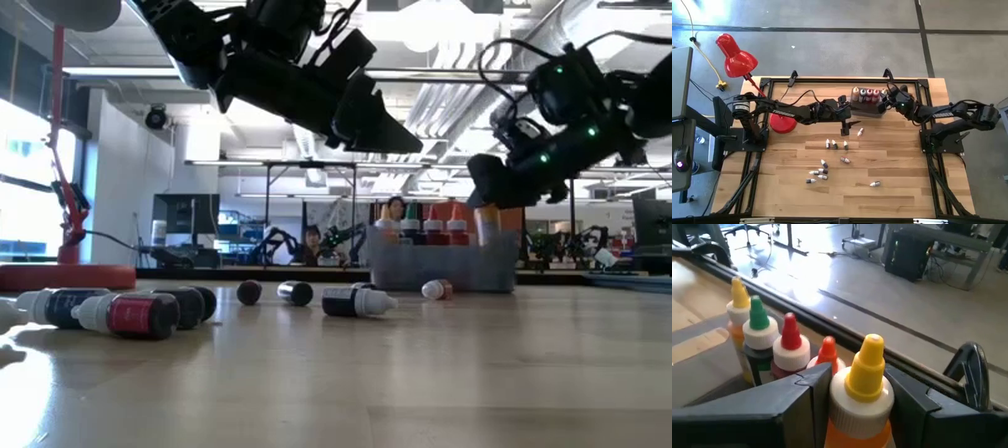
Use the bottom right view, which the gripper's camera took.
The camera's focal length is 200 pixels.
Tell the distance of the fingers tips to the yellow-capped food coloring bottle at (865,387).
34 millimeters.
